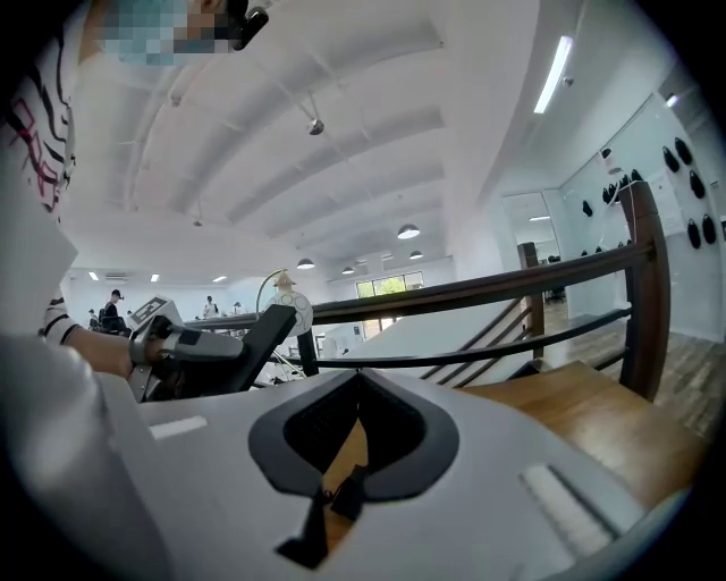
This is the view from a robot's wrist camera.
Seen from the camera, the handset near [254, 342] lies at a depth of 7 in.
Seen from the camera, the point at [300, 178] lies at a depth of 134 in.
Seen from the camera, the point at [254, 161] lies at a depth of 102 in.
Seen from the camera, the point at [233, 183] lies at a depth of 114 in.
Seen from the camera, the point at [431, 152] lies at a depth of 118 in.
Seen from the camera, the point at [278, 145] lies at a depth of 95 in.
